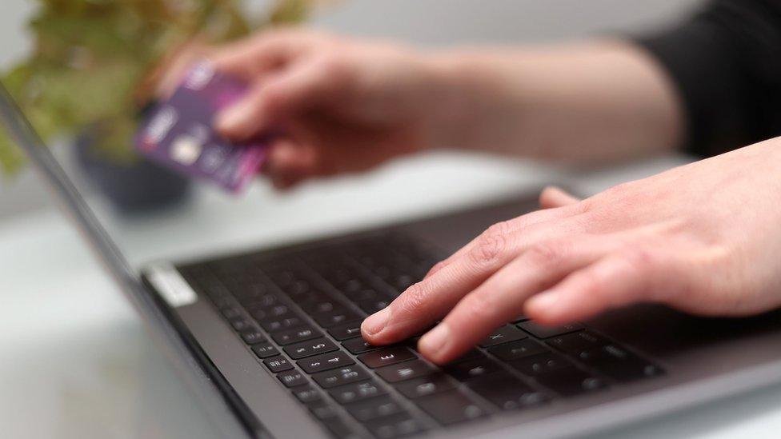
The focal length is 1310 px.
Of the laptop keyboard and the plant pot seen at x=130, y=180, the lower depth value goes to the laptop keyboard.
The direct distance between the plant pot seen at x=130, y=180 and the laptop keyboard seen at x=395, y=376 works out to 16 inches.
